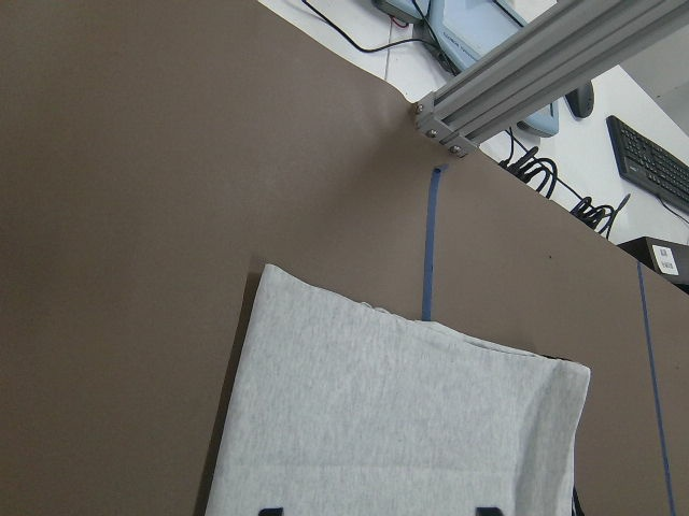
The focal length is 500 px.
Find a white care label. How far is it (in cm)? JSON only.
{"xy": [663, 253], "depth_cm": 83.5}
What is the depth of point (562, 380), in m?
0.50
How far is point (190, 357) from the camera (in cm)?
28.6
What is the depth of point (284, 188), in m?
0.36
